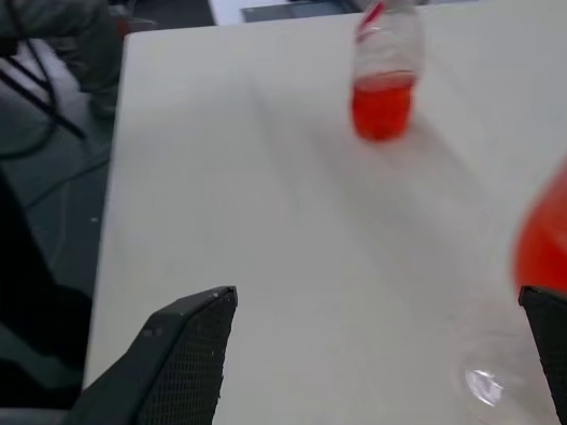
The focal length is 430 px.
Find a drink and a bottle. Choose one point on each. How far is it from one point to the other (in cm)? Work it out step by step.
Drink: pixel (382, 96), depth: about 37.1 cm
Bottle: pixel (387, 65), depth: about 35.5 cm
Gap across the image: about 2.1 cm
Depth gap = 37.1 - 35.5 = 1.6 cm
Straight-line distance = sqrt(gap across the image^2 + depth gap^2) = sqrt(2.1^2 + 1.6^2) = 2.6 cm
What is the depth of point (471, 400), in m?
0.249
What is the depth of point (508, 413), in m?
0.243
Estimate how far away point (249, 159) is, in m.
0.392
